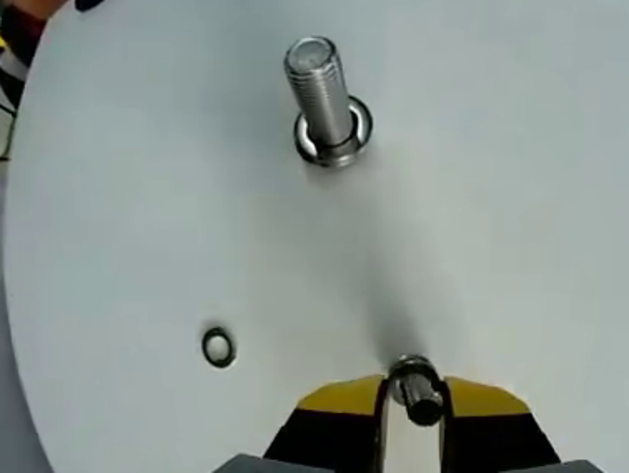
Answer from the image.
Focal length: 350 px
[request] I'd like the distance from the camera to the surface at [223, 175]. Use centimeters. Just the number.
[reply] 18.1
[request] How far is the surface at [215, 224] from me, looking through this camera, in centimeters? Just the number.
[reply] 17.5
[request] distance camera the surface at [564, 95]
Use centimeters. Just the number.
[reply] 15.1
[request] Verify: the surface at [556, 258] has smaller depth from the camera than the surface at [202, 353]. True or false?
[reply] true
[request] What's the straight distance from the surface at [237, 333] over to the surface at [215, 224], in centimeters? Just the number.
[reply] 5.5
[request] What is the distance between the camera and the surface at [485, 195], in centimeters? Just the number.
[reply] 15.0
